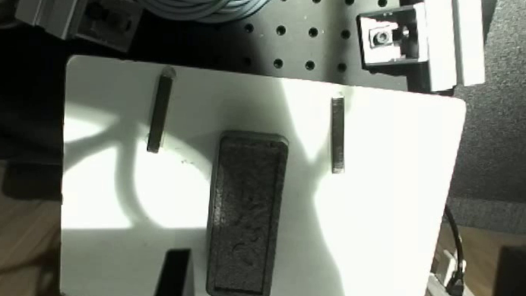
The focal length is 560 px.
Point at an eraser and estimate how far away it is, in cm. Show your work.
Location: (248, 218)
Edge pixels: (208, 210), (279, 219)
Size in the image = sqrt((279 - 208)**2 + (219 - 210)**2) = 72 px
Actual size ~ 5.6 cm
Distance from the camera = focal length * actual size / size in the image = 560 * 5.6 / 72 = 43.6 cm
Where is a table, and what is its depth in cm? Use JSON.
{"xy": [384, 240], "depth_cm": 44.2}
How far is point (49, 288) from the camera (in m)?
0.805
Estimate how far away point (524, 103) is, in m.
0.477
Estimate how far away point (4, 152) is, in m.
0.495
